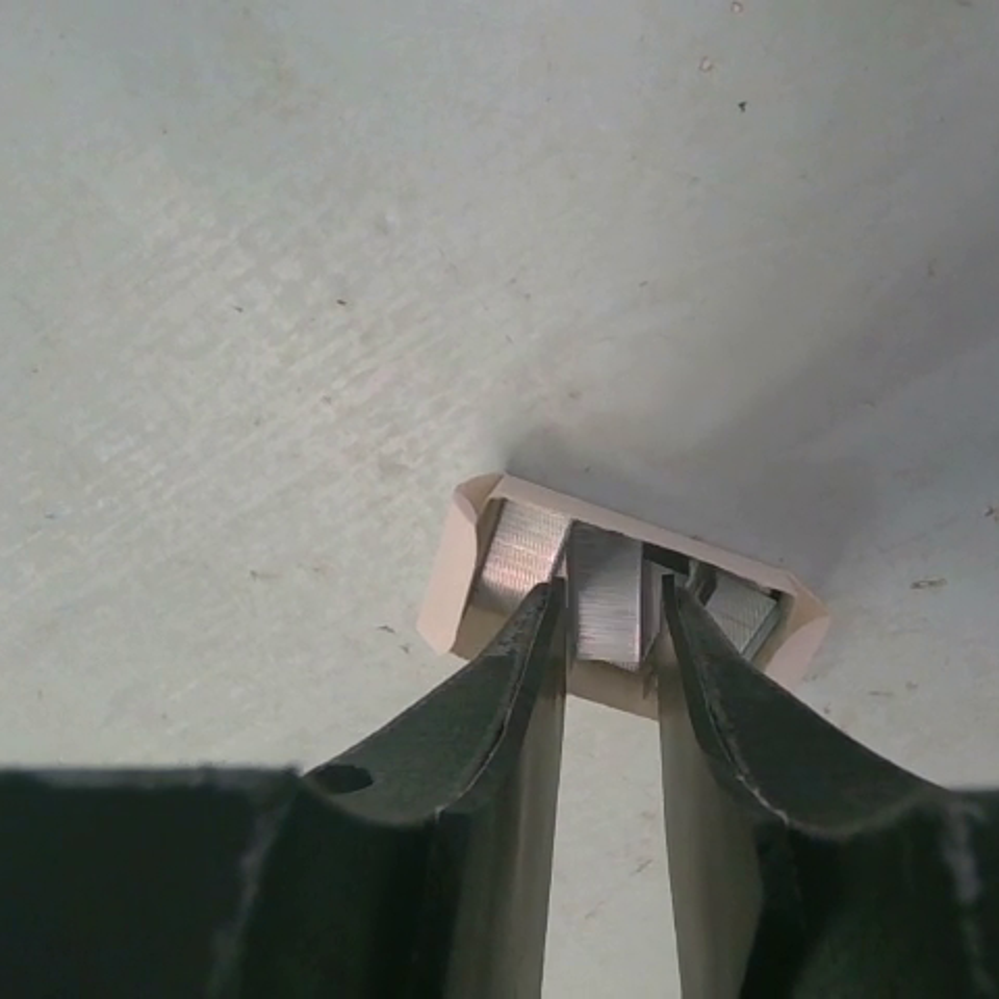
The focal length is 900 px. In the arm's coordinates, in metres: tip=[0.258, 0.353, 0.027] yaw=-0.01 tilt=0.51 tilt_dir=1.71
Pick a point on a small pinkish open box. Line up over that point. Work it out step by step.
Small pinkish open box: pixel (458, 573)
Where the gripper would land: (615, 574)
Gap right in the image ≈ -0.026 m
Gap up in the image ≈ 0.003 m
Image right, in the arm's axes = (cos(yaw), sin(yaw)) = (cos(-0.01), sin(-0.01)) = (1.000, -0.010)
Image up, in the arm's axes = (-sin(yaw), cos(yaw)) = (0.010, 1.000)
Move = gap right × image right + gap up × image up = -0.026 × (1.000, -0.010) + 0.003 × (0.010, 1.000) = (-0.026, 0.003) m
Target = tip + move = (0.258, 0.353) + (-0.026, 0.003) = (0.232, 0.356) m
Length of the move = √((-0.026)² + 0.003²) = 0.026 m
Already lined up (within 0.02 m)? 0.026 ≥ 0.02, so no
